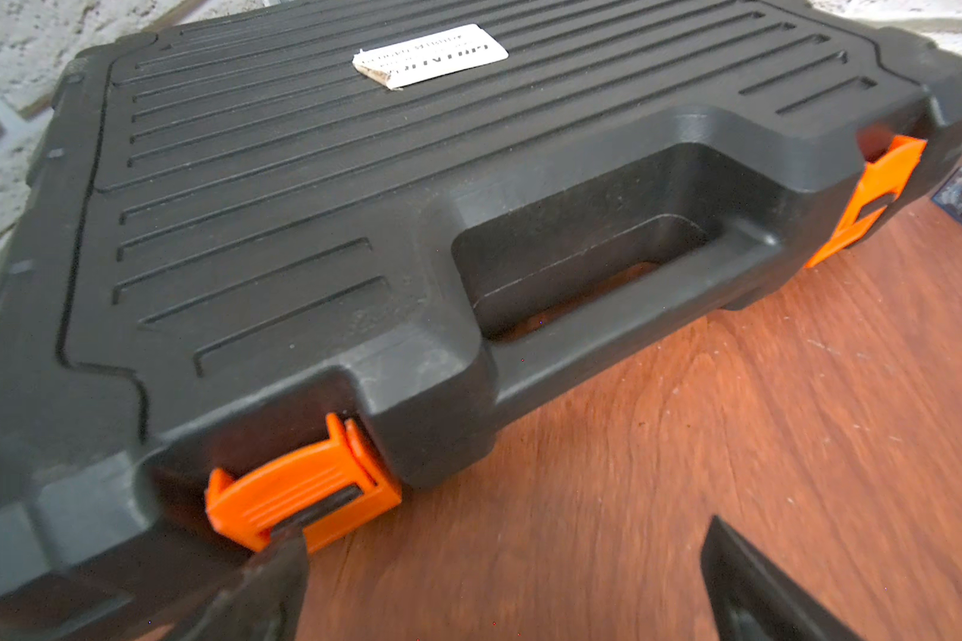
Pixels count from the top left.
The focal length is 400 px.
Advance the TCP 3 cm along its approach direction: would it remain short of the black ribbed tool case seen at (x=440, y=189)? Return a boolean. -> true
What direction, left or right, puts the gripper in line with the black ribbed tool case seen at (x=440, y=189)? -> left
